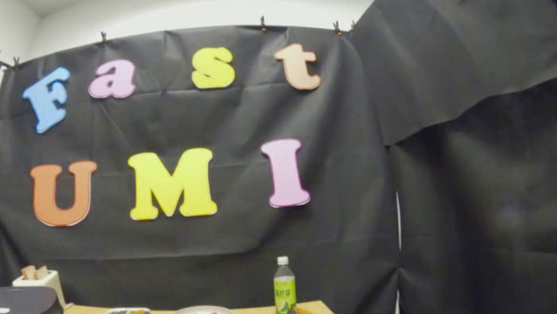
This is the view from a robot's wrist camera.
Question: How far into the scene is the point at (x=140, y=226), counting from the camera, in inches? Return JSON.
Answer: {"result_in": 38.4}

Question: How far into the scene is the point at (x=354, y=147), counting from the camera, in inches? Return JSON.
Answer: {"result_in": 48.0}

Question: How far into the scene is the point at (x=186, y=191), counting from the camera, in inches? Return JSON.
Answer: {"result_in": 42.0}

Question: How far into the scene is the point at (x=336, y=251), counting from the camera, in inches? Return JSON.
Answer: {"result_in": 41.8}

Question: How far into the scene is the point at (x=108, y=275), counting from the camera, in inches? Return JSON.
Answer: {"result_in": 34.2}

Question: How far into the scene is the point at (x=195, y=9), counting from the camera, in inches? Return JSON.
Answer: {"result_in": 60.3}

